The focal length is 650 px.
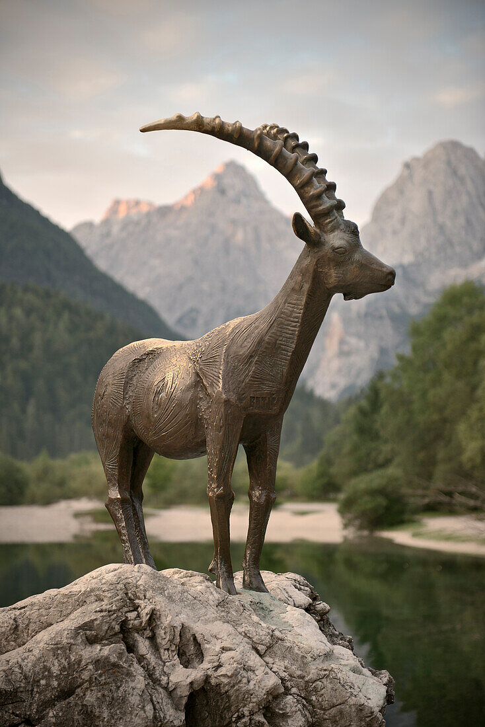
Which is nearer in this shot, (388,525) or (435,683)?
(435,683)

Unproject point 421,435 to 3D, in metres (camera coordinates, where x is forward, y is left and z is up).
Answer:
(28.06, -7.69, -3.11)

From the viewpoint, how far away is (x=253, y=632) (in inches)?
189

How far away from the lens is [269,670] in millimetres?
4551

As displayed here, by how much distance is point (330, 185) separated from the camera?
16.5 feet

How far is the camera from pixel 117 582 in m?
4.45

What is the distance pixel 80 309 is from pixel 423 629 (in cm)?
6197

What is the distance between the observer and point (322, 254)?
509cm

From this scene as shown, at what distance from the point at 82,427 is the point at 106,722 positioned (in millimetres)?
59063

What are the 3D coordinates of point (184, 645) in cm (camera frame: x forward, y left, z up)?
(447, 40, -193)

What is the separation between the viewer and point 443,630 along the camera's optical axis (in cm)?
1242

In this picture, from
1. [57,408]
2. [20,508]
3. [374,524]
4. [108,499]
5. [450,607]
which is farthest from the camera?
[57,408]

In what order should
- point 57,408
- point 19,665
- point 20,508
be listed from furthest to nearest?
1. point 57,408
2. point 20,508
3. point 19,665

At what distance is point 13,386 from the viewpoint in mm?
59125

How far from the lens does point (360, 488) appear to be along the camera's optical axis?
26219mm

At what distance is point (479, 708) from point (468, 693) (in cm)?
45

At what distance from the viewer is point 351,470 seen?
32.8 metres

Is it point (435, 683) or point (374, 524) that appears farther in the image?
point (374, 524)

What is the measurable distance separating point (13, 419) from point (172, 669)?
5716 centimetres

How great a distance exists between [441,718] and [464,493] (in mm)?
19188

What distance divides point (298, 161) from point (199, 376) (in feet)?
6.16

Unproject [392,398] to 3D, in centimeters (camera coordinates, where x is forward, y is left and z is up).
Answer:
(2948, -677, -160)

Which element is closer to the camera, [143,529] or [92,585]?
[92,585]
